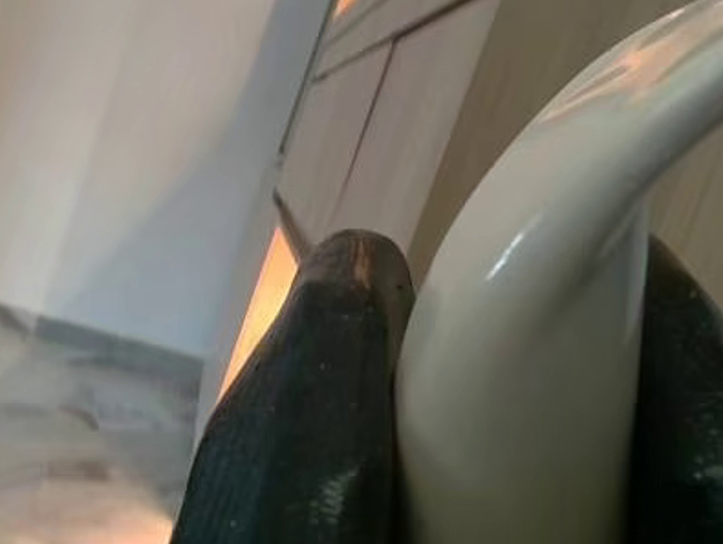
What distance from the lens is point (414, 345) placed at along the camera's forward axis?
63 mm

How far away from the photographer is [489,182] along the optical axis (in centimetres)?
6.9

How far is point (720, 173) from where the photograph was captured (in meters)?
0.62

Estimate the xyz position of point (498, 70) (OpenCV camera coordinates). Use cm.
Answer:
(10.8, -15.9, 57.4)

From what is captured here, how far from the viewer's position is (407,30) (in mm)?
921

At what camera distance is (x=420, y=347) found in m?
0.06

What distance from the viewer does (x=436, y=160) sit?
1.989 ft

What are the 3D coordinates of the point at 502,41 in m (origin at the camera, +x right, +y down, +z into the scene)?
(0.110, -0.181, 0.571)

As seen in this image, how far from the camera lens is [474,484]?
6.0 cm

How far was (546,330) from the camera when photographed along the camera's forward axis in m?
0.06

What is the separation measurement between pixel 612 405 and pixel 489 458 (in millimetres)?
11

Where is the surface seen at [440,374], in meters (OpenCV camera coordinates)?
(0.006, 0.008, 0.060)

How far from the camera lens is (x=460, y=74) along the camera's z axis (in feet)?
2.01
